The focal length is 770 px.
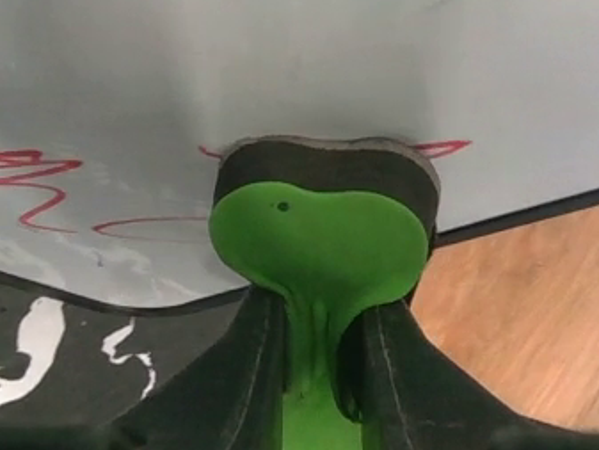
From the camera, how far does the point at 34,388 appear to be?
0.724 feet

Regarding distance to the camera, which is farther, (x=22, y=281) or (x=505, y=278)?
(x=505, y=278)

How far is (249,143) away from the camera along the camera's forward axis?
0.131 meters

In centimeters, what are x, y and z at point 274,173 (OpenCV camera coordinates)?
(-0.4, -0.8, 12.2)

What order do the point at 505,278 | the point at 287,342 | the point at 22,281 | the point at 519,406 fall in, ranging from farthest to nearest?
the point at 519,406, the point at 505,278, the point at 22,281, the point at 287,342

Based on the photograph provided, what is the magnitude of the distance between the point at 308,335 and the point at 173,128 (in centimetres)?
4.1

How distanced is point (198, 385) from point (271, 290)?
39mm

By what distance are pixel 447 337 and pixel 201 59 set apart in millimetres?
164

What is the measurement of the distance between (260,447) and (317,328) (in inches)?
1.94

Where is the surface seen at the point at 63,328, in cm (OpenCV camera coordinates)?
(-6.4, 2.8, 21.6)

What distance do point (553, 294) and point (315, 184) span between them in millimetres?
167

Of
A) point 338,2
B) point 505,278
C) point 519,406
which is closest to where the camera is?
point 338,2

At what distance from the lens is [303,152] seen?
0.127 m

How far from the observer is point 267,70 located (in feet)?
0.377

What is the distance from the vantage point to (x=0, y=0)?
0.104 m

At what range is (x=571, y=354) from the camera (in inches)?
10.94

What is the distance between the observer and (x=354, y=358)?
5.13 inches

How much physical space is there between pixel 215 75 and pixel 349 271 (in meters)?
0.037

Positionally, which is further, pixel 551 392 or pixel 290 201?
pixel 551 392

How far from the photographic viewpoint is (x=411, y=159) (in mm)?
127

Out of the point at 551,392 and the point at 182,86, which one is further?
the point at 551,392

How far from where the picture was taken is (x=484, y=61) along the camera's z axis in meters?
0.111

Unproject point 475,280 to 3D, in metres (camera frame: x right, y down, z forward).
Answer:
(0.057, 0.017, 0.245)
